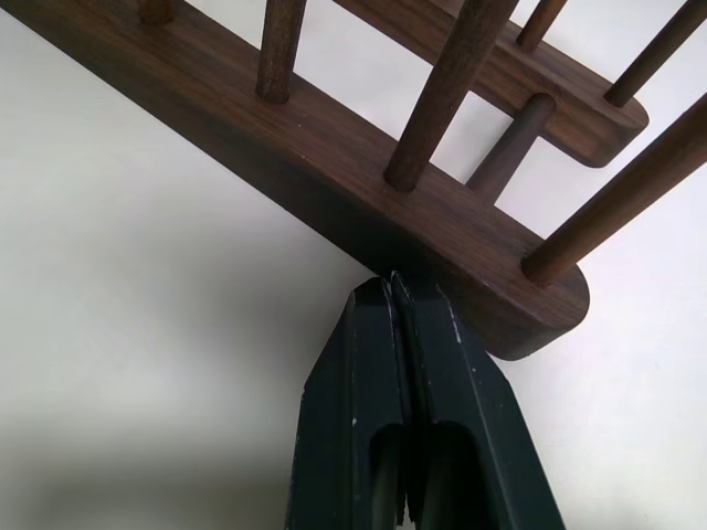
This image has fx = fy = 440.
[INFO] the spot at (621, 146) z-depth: 166 millimetres
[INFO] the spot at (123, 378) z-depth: 86 millimetres
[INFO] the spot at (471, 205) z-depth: 101 millimetres
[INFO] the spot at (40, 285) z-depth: 91 millimetres
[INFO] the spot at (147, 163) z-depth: 112 millimetres
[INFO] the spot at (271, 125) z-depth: 105 millimetres
